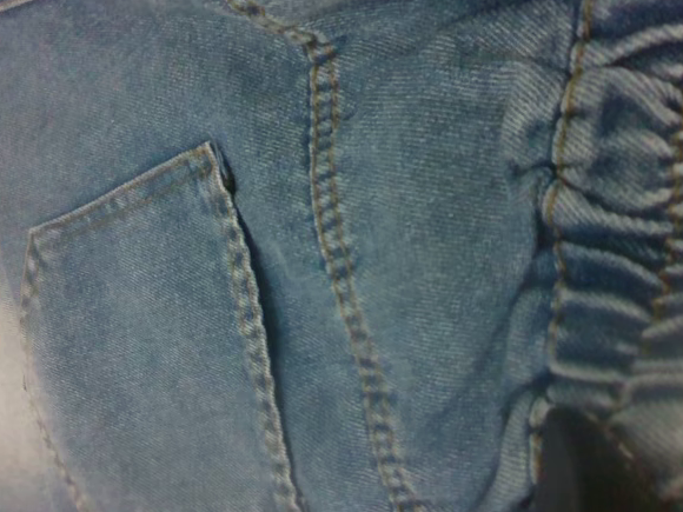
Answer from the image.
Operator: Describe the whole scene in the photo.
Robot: This is a close-up of a light blue denim garment filling nearly the whole view. A sewn-on pocket is on the left, a double-stitched seam runs down the middle, and gathered elastic fabric is on the right. A pale surface shows at the left edge, and there is a dark shape at the bottom right.
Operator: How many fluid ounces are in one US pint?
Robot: 16 fluid ounces
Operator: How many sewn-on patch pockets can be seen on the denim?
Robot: One
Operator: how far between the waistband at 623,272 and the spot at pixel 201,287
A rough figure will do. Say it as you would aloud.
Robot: eleven centimetres
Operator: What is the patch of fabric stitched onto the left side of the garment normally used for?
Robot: It is a pocket, used for holding small personal items.
